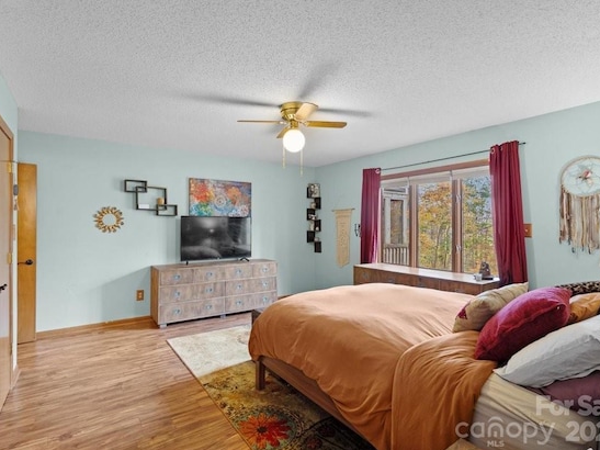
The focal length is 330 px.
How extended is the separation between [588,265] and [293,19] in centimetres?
325

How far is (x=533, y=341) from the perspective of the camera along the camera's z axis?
143cm

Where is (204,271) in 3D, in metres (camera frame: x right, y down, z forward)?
(-1.33, 0.65, 4.57)

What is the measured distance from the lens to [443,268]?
14.0 ft

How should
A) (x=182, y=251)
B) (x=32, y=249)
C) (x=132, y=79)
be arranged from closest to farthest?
1. (x=132, y=79)
2. (x=32, y=249)
3. (x=182, y=251)

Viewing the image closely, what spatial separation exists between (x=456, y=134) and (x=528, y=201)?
3.68ft

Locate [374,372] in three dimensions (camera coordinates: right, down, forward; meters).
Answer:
(0.38, 0.75, 1.69)

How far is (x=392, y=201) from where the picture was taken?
16.1 ft

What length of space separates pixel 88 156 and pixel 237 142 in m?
1.90

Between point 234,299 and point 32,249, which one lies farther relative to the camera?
point 234,299

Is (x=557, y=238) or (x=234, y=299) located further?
(x=234, y=299)

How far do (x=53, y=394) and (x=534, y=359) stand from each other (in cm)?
327

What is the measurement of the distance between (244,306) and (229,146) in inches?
92.4

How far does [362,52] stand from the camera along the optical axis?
2.07 meters

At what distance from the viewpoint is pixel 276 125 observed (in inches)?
142

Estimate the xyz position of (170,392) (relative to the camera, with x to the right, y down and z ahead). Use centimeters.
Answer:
(-105, 135, 265)

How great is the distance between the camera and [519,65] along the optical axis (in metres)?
2.23

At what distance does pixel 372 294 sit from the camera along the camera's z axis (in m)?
2.81

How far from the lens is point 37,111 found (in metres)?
3.16

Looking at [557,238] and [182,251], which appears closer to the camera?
[557,238]

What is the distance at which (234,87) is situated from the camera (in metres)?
2.58

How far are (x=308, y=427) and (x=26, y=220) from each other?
374cm

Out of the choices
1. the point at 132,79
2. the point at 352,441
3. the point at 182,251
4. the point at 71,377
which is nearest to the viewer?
the point at 352,441
